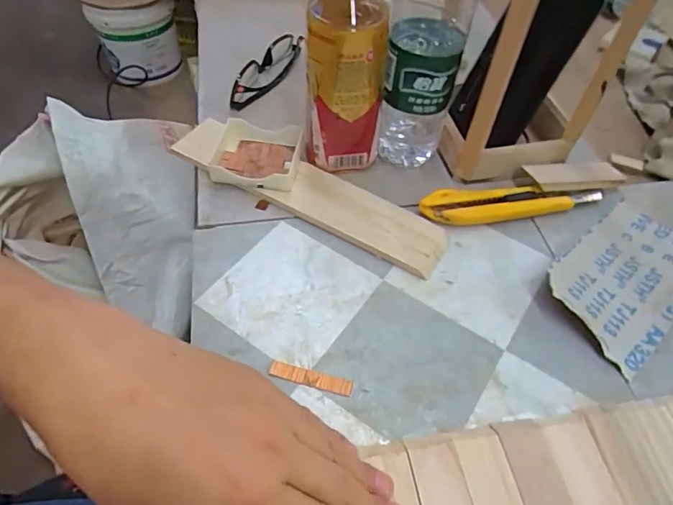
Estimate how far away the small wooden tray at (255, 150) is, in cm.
44.0
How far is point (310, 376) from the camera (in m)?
0.322
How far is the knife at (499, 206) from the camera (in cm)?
42.2
